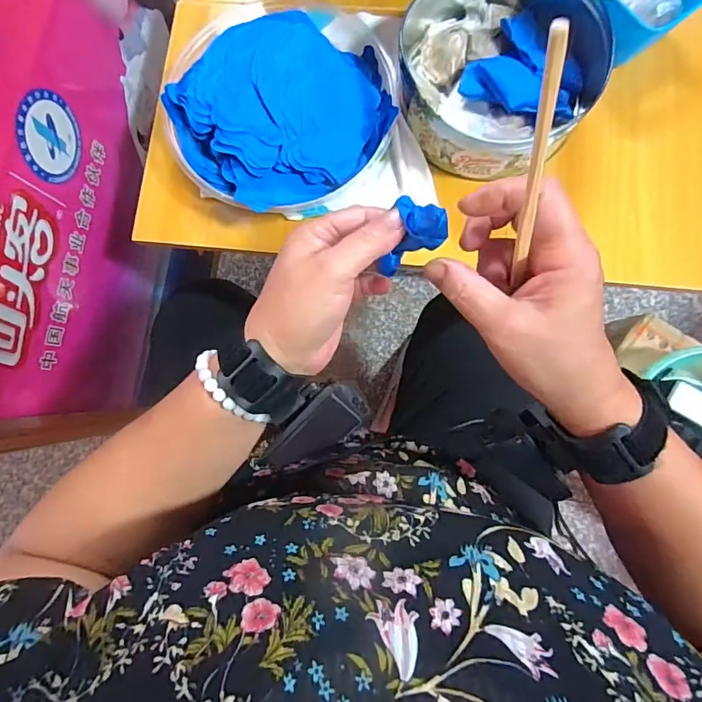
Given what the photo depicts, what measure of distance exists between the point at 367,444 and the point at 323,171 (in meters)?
0.268

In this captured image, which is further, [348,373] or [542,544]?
[348,373]

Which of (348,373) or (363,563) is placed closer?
(363,563)

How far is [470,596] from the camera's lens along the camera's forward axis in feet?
0.738

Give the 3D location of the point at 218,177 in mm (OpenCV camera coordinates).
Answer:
(-137, -177, 436)

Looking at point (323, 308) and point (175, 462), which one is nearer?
point (323, 308)

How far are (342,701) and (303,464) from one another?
192mm

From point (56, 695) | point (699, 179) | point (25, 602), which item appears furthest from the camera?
point (699, 179)

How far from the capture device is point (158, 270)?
0.694 meters

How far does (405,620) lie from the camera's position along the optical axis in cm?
20.9

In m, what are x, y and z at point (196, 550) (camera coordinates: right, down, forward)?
(-0.079, 0.100, 0.227)

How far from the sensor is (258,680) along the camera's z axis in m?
0.175

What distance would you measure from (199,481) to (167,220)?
0.961 feet

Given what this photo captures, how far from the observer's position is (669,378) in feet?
2.484

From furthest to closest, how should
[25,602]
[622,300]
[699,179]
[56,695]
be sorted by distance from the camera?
[622,300] > [699,179] > [25,602] > [56,695]

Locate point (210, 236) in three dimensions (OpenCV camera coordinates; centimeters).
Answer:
(-15.1, -12.3, 45.9)

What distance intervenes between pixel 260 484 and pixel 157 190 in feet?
1.072

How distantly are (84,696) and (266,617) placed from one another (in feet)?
0.253

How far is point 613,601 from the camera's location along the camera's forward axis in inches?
9.18

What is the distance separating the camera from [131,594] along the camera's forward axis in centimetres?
21.1

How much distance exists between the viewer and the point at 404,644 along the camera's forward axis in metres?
0.203

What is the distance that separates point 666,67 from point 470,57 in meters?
0.204

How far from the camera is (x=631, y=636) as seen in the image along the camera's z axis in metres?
0.219
